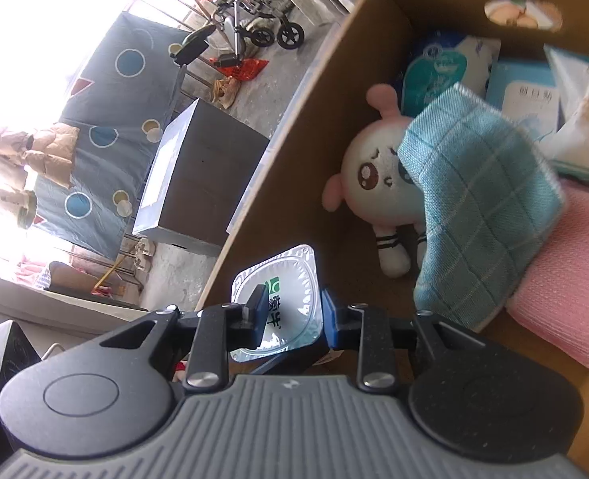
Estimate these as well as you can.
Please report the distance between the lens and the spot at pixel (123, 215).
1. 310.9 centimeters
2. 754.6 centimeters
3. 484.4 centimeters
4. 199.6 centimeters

4

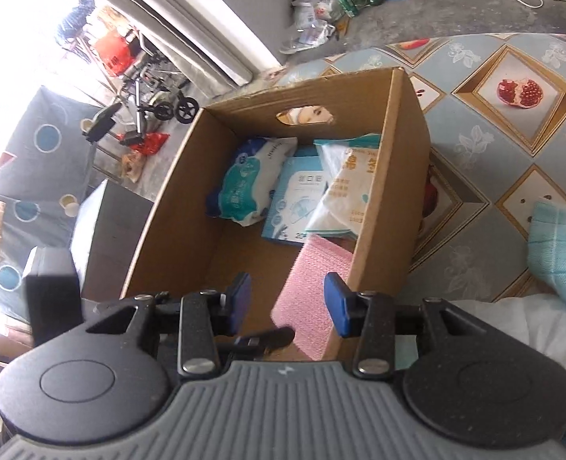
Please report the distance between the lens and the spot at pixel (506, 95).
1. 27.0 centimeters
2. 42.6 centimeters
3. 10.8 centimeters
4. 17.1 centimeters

1

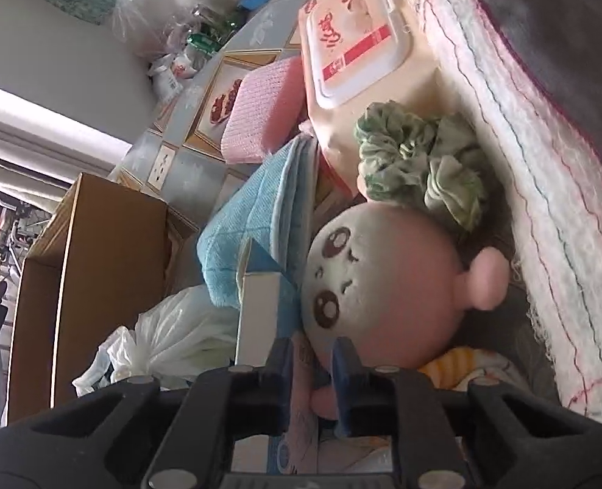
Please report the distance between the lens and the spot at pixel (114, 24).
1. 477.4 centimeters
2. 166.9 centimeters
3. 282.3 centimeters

2

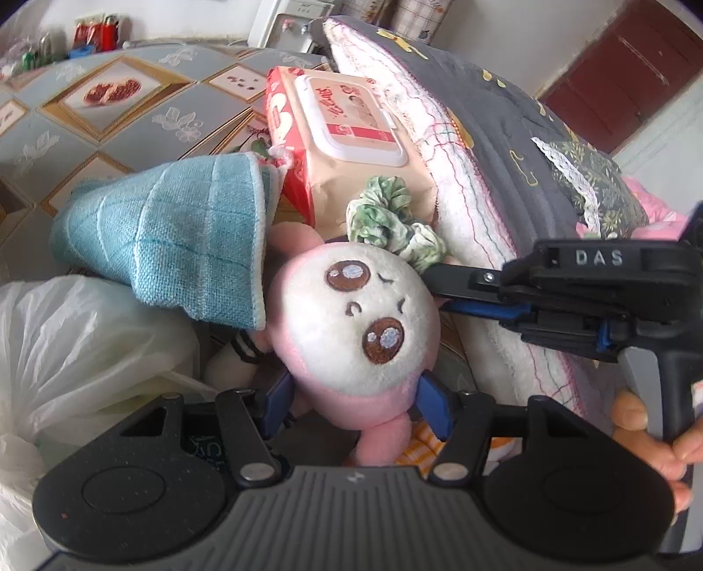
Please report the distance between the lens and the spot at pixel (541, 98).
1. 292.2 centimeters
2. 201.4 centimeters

2

